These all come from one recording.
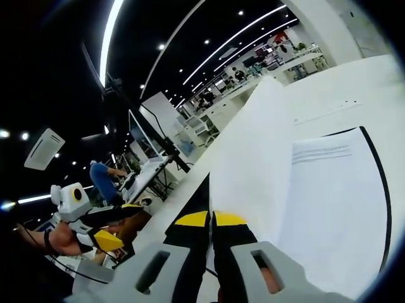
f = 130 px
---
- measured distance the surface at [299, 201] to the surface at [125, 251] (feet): 3.9
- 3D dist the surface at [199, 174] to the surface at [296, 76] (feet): 15.0
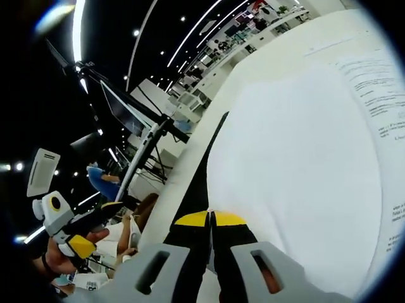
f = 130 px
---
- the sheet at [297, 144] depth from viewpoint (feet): 0.4
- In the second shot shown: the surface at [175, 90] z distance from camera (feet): 15.8
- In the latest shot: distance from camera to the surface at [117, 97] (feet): 1.0
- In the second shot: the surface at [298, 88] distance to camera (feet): 0.5
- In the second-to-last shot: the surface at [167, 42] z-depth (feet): 6.9
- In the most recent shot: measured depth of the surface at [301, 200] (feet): 0.3
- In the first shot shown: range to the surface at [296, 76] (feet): 9.7
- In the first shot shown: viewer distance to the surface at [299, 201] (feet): 0.5
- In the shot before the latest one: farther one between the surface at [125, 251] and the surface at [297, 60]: surface at [297, 60]
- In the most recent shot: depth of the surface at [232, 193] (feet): 0.5
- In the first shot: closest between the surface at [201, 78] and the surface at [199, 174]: surface at [199, 174]
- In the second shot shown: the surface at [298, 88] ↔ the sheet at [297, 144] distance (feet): 0.4
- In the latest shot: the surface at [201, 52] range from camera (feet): 14.4
